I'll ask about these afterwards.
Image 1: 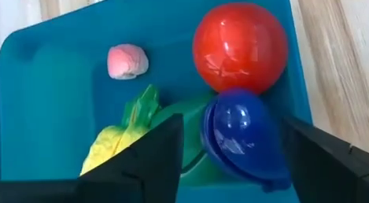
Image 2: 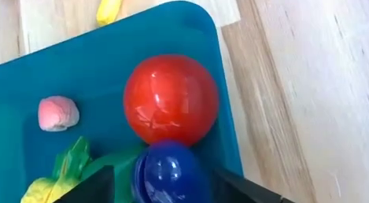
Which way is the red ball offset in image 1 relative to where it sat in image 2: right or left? right
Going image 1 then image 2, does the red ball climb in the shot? no
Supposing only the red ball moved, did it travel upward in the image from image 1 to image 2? no
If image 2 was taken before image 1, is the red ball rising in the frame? yes
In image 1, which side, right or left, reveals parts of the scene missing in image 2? left
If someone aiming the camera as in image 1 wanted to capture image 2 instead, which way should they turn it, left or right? right
